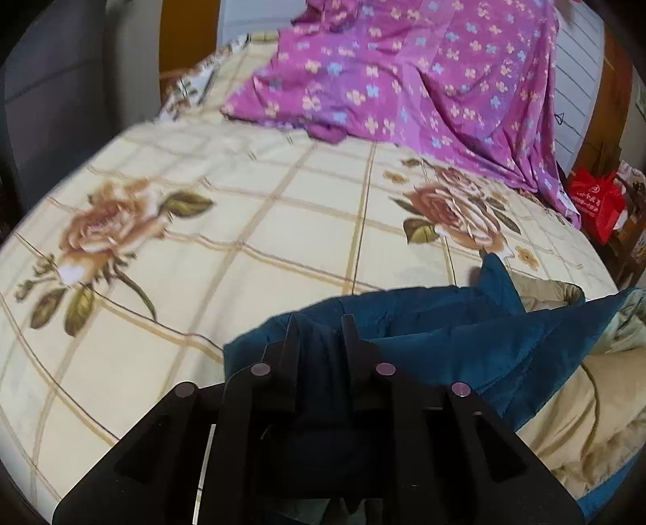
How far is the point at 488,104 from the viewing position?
564mm

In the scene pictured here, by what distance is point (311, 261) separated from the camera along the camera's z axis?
220 mm

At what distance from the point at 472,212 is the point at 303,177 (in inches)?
10.62

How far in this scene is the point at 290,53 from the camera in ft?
1.45

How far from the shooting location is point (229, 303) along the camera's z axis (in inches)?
6.99

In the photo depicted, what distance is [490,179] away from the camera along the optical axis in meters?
0.51

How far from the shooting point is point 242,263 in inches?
8.16

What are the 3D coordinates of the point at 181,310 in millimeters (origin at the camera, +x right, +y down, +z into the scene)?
(-106, 35, 167)

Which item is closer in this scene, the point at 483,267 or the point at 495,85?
the point at 483,267

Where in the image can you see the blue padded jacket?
[464,335]

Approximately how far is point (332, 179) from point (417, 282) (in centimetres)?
19.1

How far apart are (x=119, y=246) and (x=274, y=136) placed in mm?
341

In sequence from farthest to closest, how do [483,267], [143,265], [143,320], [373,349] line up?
[483,267] → [143,265] → [143,320] → [373,349]

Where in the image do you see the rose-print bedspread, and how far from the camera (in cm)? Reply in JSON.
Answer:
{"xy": [242, 225], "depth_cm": 24.1}

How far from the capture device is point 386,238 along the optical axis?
0.845 ft

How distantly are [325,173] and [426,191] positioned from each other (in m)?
0.16

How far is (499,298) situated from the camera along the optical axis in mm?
189

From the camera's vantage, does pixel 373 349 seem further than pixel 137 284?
No

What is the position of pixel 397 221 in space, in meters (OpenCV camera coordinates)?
(0.091, -0.051, 0.283)
